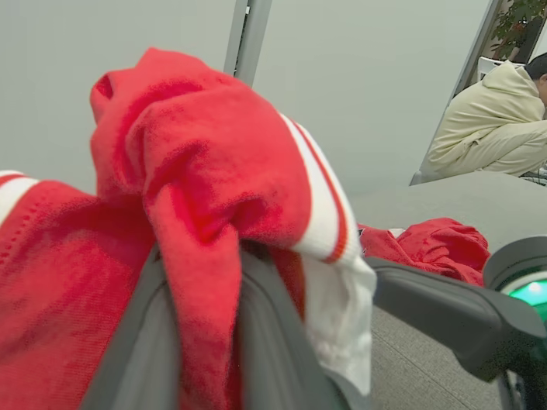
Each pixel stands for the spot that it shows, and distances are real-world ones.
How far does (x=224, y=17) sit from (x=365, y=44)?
1.410 ft

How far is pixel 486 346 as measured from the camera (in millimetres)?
137

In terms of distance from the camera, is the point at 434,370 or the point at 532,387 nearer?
the point at 532,387

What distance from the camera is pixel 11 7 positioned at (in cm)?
41.3

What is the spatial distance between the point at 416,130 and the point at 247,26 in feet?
2.675

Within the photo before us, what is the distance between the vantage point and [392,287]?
0.135m

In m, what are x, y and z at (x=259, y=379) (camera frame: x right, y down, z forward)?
(-0.002, 0.028, 0.063)

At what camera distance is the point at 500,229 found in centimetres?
76.9

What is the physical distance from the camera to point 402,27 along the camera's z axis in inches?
40.18

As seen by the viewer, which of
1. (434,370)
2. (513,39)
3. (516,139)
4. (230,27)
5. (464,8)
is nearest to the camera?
(434,370)

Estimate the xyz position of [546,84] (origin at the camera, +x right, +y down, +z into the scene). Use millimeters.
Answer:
(1366, -612, 2119)

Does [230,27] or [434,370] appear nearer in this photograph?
[434,370]

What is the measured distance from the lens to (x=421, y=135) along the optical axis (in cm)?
138.0

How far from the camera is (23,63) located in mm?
456

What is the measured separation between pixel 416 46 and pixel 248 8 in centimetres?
59.6

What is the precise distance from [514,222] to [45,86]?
0.880 m

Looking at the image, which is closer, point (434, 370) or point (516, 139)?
point (434, 370)

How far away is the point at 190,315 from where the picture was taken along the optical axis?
0.229ft

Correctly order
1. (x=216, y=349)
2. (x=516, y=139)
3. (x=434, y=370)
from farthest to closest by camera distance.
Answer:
(x=516, y=139) → (x=434, y=370) → (x=216, y=349)

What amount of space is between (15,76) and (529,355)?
22.97 inches

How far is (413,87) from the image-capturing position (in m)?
1.202

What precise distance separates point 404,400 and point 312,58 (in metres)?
0.680

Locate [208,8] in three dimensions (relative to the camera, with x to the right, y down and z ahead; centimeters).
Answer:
(-10.8, -34.0, 62.4)
